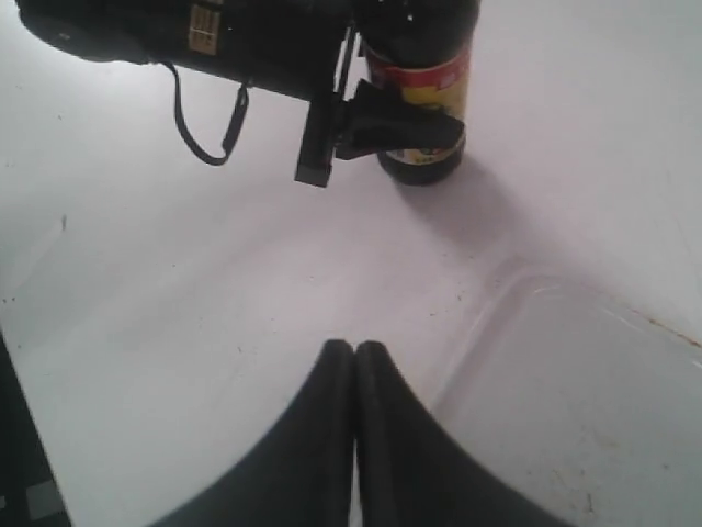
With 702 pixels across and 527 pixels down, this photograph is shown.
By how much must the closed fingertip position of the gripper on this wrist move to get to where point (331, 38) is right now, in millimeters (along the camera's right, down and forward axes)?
(-10, -141, 175)

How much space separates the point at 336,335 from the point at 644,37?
35.9 cm

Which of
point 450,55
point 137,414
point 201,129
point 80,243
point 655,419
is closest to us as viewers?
point 450,55

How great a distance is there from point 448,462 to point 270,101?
0.428 metres

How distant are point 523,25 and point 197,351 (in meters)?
0.384

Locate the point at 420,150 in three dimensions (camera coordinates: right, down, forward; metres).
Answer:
(0.046, -0.059, 0.355)

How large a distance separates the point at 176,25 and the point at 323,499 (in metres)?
0.292

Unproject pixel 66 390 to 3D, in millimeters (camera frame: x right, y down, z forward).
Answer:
(-187, 98, 359)

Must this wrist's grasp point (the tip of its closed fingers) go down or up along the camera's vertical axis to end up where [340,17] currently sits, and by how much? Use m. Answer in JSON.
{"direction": "up", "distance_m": 0.151}

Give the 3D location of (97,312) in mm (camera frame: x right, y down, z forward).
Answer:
(-179, 51, 384)

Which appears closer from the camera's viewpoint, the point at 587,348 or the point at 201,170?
the point at 587,348

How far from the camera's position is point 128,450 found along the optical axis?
1.104 feet

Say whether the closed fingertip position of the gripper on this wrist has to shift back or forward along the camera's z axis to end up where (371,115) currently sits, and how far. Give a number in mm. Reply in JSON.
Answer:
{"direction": "forward", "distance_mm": 180}

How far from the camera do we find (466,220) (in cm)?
39.0

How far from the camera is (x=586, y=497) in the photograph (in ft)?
0.979

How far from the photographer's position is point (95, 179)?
0.443 m

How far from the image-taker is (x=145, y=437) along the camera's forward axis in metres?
0.340

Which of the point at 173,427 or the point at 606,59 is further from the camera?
the point at 606,59

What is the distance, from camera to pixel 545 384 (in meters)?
0.328

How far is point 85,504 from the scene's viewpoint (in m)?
0.324

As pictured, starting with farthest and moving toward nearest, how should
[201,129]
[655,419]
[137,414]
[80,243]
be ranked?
[201,129], [80,243], [137,414], [655,419]

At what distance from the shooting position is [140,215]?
0.421 meters

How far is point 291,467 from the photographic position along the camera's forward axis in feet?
0.232

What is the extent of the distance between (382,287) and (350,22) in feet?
0.558

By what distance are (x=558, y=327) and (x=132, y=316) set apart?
11.29 inches

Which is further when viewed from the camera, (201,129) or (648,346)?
(201,129)

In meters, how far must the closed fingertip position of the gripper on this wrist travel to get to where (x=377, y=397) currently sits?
0.030
